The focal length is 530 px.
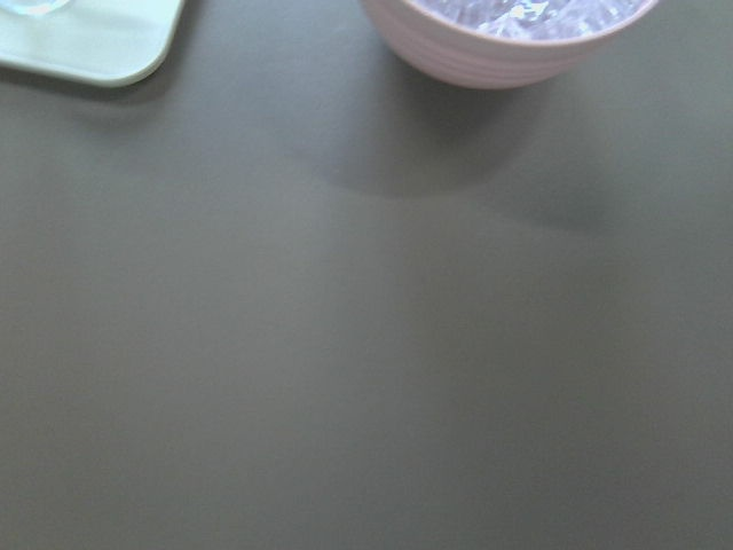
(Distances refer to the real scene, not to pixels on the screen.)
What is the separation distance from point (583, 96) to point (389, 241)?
173mm

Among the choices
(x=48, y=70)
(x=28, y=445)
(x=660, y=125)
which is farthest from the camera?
(x=660, y=125)

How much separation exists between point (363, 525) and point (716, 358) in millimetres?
247

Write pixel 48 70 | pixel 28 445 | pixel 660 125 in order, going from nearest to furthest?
pixel 28 445, pixel 48 70, pixel 660 125

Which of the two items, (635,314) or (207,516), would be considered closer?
(207,516)

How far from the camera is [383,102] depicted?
1.139 ft

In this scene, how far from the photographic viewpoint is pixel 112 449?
0.954 ft

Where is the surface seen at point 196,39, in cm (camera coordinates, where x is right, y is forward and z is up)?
(-10.9, 33.9, 15.2)

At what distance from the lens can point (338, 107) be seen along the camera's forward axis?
343mm

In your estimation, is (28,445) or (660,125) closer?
(28,445)

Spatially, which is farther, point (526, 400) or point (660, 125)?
point (660, 125)

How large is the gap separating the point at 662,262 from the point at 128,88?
35.9cm

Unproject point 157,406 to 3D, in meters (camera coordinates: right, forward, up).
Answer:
(-0.117, 0.298, -0.072)

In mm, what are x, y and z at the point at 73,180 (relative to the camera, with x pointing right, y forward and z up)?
(-173, 315, 58)

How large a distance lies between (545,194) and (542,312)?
3.08 inches

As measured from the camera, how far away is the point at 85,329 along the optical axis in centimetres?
30.0

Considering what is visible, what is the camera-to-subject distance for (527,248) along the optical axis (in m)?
0.340

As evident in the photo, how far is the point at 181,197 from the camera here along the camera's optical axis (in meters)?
0.321

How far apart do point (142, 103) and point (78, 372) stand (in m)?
0.165

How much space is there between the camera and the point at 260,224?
1.060 ft

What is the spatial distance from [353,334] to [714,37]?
1.128 feet

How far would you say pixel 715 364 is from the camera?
0.342 metres

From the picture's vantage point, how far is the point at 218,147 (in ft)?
1.078
